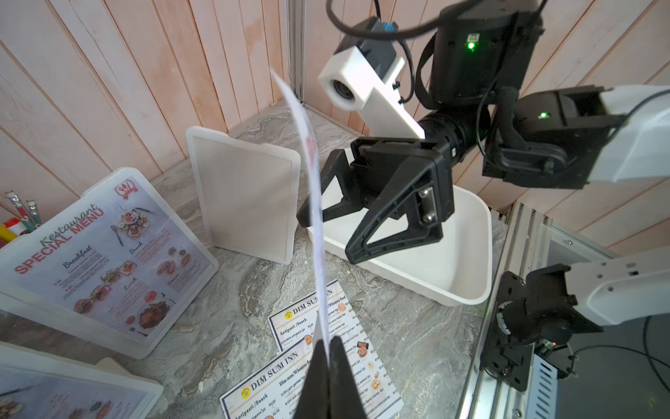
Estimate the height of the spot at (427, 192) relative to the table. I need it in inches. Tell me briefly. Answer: Its height is 12.5 in.
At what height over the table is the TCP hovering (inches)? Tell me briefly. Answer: The drop is 12.9 in.
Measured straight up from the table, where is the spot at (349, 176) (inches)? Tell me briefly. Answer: It's 10.6 in up.
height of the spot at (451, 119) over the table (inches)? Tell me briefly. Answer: Its height is 12.7 in.
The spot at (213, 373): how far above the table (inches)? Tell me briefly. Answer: It's 0.0 in up.
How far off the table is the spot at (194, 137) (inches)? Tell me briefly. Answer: Its height is 7.9 in.
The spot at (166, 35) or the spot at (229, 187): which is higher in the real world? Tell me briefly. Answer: It's the spot at (166, 35).
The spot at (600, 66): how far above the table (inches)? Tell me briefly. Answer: Its height is 11.1 in.
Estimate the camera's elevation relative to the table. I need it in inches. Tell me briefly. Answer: The camera is at 17.1 in.
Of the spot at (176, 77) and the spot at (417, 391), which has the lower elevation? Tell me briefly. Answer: The spot at (417, 391) is lower.
